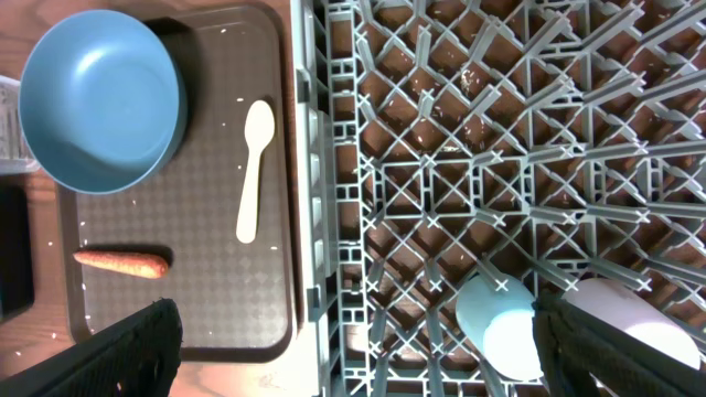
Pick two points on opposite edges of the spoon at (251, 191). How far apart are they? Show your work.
Actual size: about 16.2 cm
Opposite edges: (246, 243), (262, 100)
Size in pixels = sqrt((262 - 246)^2 + (243 - 100)^2) = 144 px
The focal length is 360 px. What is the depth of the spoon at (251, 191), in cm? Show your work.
Distance from the camera = focal length * actual size / size in pixels = 360 * 16.2 / 144 = 40.5 cm
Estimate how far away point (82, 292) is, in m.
0.453
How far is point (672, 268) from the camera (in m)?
0.321
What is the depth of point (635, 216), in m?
0.281
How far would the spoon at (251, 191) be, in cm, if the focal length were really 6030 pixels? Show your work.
Distance from the camera = focal length * actual size / size in pixels = 6030 * 16.2 / 144 = 678.4 cm
